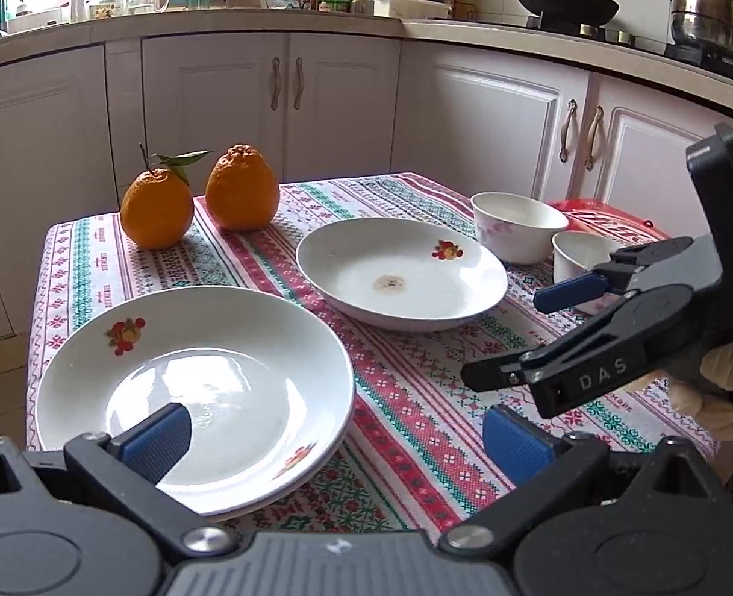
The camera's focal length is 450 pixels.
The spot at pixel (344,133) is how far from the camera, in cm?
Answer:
Looks like 127.1cm.
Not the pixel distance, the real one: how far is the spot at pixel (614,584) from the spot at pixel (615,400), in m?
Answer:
roughly 0.298m
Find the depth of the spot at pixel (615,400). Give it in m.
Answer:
Close to 0.297m.
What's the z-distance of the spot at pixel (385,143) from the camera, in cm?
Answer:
137.4cm or so.
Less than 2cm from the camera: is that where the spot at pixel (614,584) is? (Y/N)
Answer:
N
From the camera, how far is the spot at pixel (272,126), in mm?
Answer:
The camera is 1132mm from the spot at pixel (272,126).
